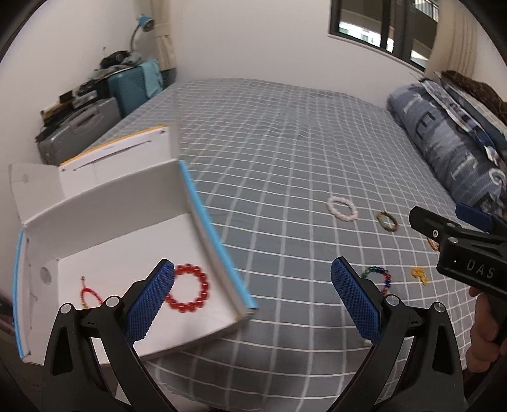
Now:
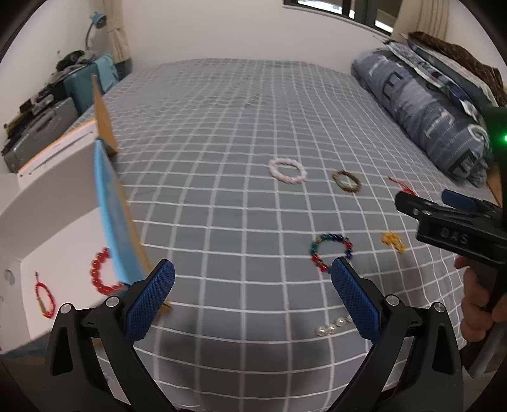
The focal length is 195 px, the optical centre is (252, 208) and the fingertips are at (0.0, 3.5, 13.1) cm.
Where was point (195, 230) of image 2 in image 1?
[270, 257]
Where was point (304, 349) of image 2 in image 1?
[352, 357]
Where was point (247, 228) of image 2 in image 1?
[314, 258]
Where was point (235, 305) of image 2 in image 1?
[306, 322]
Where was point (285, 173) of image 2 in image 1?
[341, 211]
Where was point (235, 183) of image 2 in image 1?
[301, 216]
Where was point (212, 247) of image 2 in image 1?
[286, 273]
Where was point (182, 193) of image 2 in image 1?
[255, 221]
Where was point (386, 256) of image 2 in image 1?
[413, 287]
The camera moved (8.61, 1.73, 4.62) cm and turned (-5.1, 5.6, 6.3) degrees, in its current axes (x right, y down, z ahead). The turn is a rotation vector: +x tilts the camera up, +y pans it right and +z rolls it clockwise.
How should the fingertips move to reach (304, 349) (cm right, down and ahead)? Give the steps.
Same point in image 1: (352, 357)
Lens distortion: too large to triangulate
Depth by eye ≈ 16.8 cm
Right of the camera ≈ 5.7 cm
Down from the camera ≈ 15.6 cm
From the fingertips = (right, down, depth) − fingertips = (5.7, 15.6, 16.8) − (0.0, 3.5, 13.1) = (5.7, 12.1, 3.7) cm
Between the fingers? no
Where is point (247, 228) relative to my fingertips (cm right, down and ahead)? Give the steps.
Same point in image 1: (314, 258)
Lens distortion: too large to triangulate
Depth by eye ≈ 27.1 cm
Right of the camera = (x − centre x) × depth / focal length = (247 − 252) × 27.1 / 195 = -0.7 cm
Down from the camera = (y − centre y) × depth / focal length = (228 − 208) × 27.1 / 195 = 2.8 cm
From the fingertips = (right, down, depth) − fingertips = (-0.7, 2.8, 27.1) − (0.0, 3.5, 13.1) = (-0.7, -0.7, 14.0) cm
Between the fingers? no
